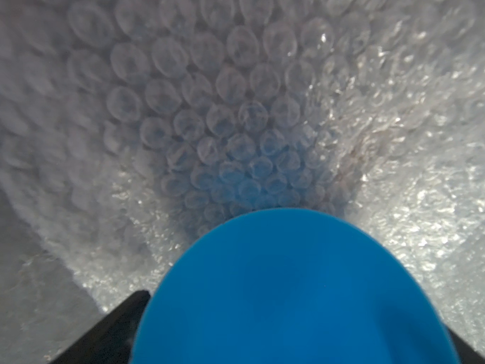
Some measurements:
Operator: Does the bubble wrap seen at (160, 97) sit on the left-hand side of the gripper in this picture? Reply YES or NO.
Robot: YES
Operator: In the eye-in-hand camera, how far vertically is the bubble wrap from the gripper's approach line? Measure in centimetres.
Robot: You need 7.3 centimeters up.
Operator: How far should the end effector advance along its axis to be level with the bubble wrap? Measure in centimetres.
Robot: The bubble wrap: 1.5 centimeters.
